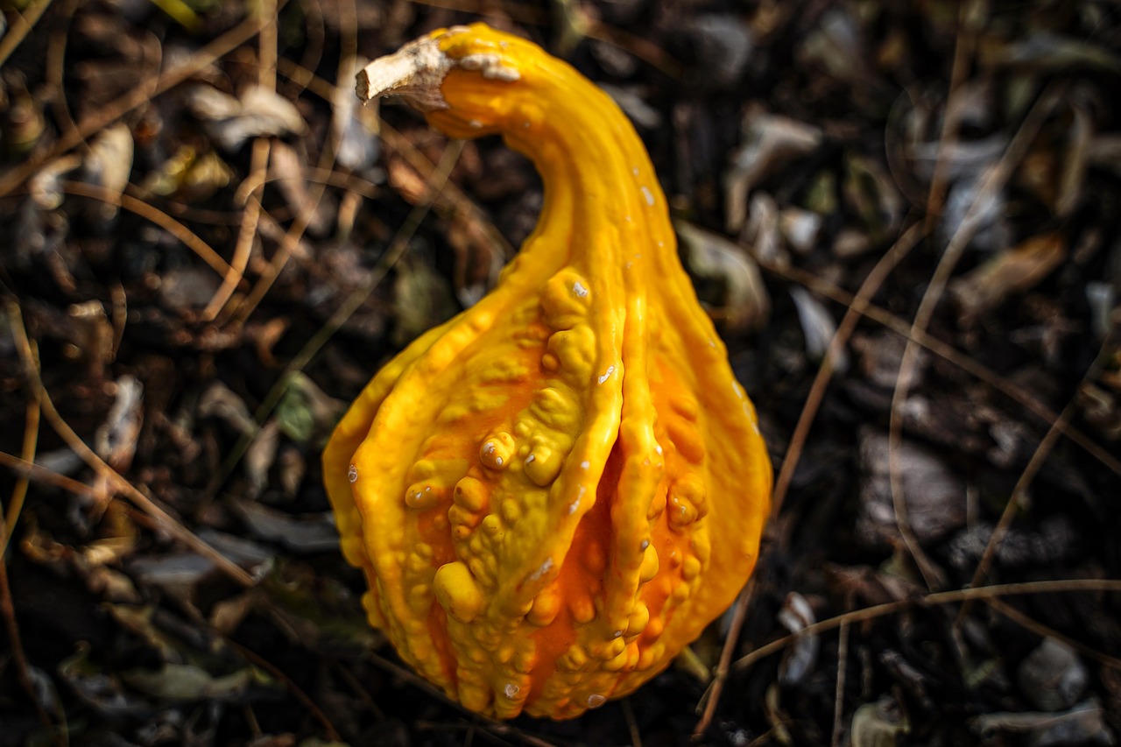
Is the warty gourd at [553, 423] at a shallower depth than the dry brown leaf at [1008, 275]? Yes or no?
yes

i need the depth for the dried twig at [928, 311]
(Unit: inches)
9.4

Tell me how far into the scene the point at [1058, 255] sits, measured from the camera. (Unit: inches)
9.4

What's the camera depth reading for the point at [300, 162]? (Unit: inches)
9.6

